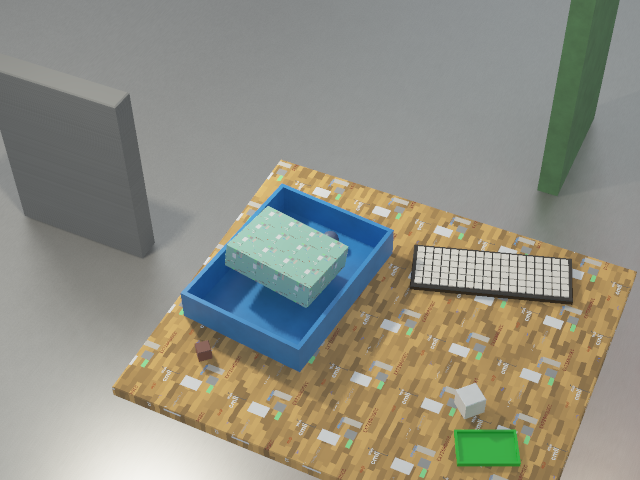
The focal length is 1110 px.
Depth of the block at pixel (203, 350) from the viewer?
A) 3.4 m
B) 2.3 m
C) 5.1 m
Answer:
B)
How far from the camera would you say the tray at pixel (487, 447) is?
A) 2.2 m
B) 1.1 m
Answer:
A)
how far apart the box at pixel (286, 256) and the tray at pixel (487, 447)
A) 3.2 m
B) 1.0 m
C) 0.6 m
D) 1.8 m
Answer:
C)
Say the depth of the cube at pixel (470, 401).
A) 4.7 m
B) 2.2 m
Answer:
B)
